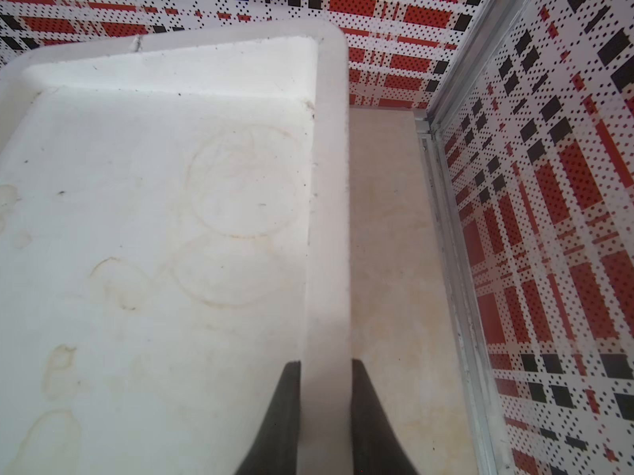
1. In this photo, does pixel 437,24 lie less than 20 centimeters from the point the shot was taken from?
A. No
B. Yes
A
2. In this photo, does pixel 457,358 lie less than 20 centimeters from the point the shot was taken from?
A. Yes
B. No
B
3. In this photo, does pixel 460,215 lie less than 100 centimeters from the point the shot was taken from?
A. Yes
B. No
A
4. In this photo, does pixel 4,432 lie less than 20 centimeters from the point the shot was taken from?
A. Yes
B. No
A
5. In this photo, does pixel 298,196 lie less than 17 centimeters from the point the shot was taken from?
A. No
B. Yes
B
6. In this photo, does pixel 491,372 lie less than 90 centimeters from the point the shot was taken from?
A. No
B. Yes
B
